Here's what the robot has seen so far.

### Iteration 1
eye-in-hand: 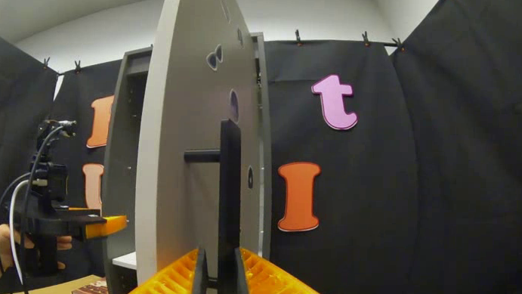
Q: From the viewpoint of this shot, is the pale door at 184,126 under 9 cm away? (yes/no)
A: no

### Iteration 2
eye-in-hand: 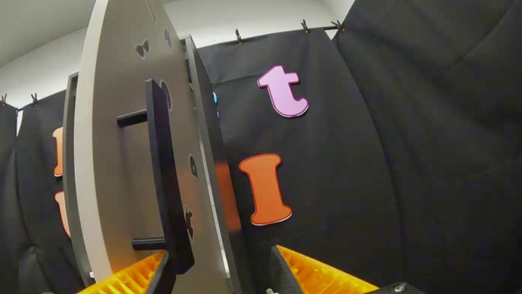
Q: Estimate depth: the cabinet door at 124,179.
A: 12.7 cm
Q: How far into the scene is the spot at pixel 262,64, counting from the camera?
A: 84.7 cm
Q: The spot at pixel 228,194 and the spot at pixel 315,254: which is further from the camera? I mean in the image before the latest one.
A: the spot at pixel 315,254
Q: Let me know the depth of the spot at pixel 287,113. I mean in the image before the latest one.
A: 80.7 cm
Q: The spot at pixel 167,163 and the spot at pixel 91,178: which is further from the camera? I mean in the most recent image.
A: the spot at pixel 167,163
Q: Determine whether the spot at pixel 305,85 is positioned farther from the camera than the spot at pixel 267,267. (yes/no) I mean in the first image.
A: yes
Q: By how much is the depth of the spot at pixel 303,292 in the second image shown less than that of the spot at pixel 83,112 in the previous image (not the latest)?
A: 67.5 cm
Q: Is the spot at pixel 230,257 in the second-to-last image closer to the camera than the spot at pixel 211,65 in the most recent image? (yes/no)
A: yes
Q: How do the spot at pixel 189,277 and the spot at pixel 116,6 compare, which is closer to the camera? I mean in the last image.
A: the spot at pixel 116,6
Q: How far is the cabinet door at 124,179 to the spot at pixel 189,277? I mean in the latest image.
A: 13.7 cm
